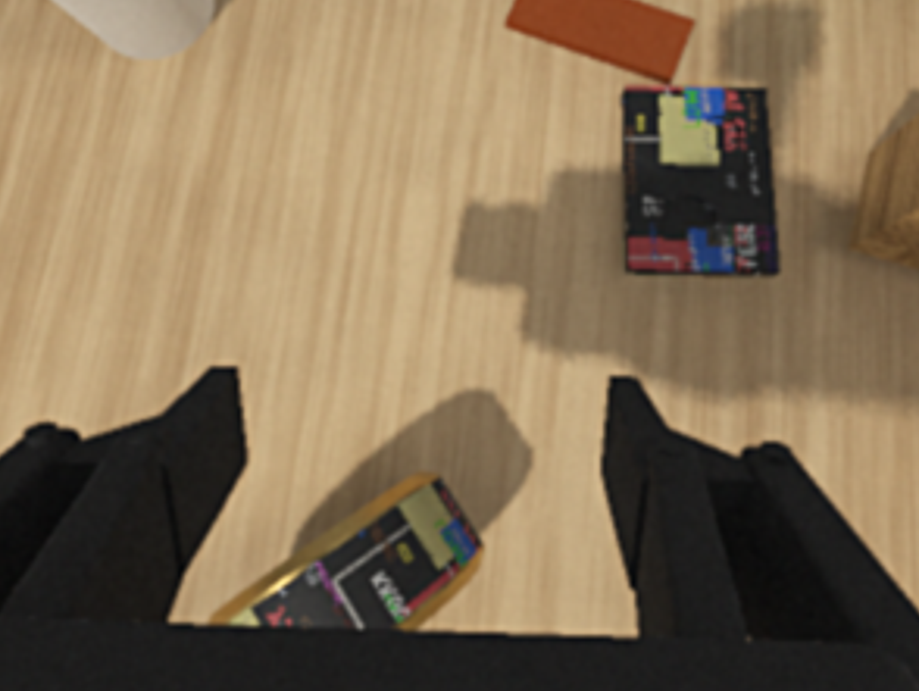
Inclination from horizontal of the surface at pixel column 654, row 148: 0°
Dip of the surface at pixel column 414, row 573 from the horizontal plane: 36°
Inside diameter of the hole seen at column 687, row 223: 2.4 centimeters
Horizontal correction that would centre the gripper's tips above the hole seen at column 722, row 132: 16.7 centimeters
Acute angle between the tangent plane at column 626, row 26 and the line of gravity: 90°
